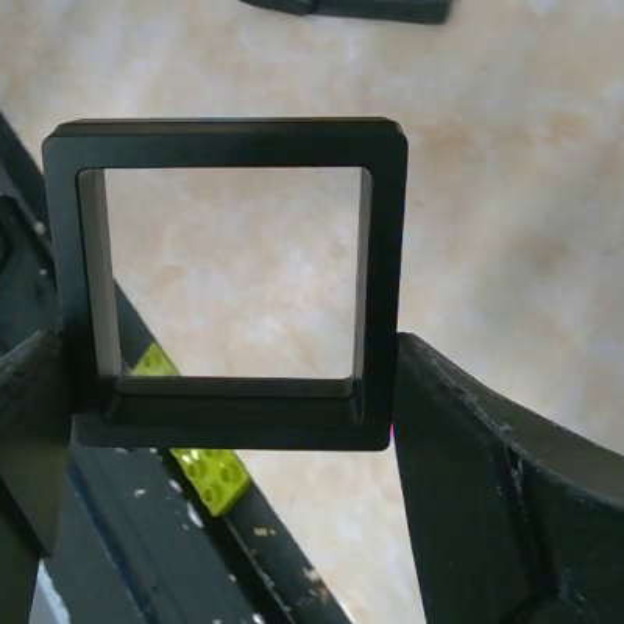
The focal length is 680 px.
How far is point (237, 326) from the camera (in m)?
0.34
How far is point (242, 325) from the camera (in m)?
0.34
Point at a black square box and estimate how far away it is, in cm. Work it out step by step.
Location: (136, 412)
Endpoints: (58, 284), (398, 284)
Size in the image = 398 - 58 = 340 px
Actual size ≈ 6.7 cm
Distance = focal length · actual size / size in the image = 680 · 6.7 / 340 = 13.4 cm
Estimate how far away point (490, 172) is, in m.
0.27
